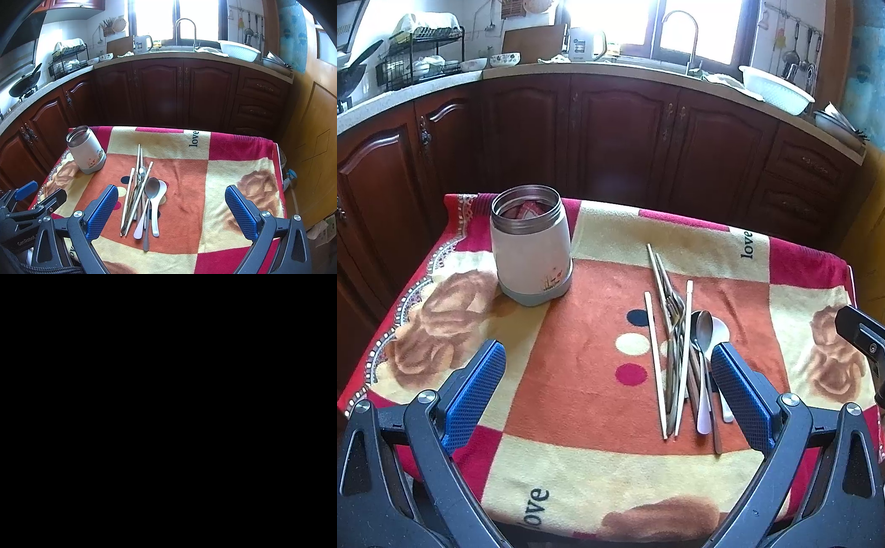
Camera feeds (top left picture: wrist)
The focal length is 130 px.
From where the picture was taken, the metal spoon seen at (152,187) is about 30.8 cm away.
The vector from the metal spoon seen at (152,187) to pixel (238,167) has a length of 25.2 cm.
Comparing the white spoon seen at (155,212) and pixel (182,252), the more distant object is the white spoon seen at (155,212).
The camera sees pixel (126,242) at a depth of 22.0 cm.
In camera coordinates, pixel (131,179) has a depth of 34.1 cm.
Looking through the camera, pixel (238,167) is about 34.6 cm away.
